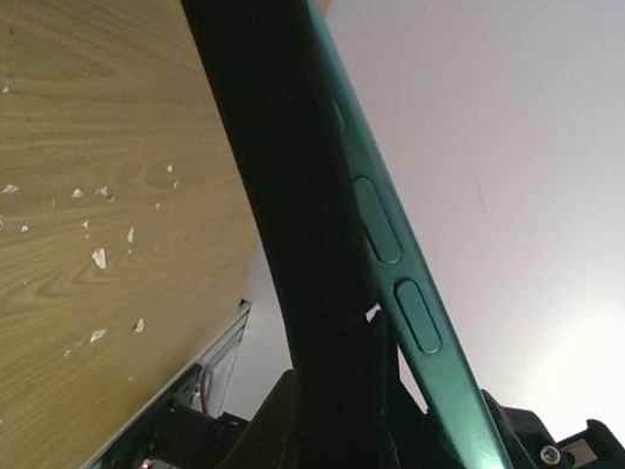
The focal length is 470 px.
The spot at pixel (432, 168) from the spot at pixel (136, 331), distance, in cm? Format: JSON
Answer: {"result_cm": 50.4}
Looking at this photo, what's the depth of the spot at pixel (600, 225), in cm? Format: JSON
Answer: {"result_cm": 69.9}
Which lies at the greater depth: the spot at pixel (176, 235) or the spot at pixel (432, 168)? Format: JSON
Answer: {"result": "spot at pixel (432, 168)"}
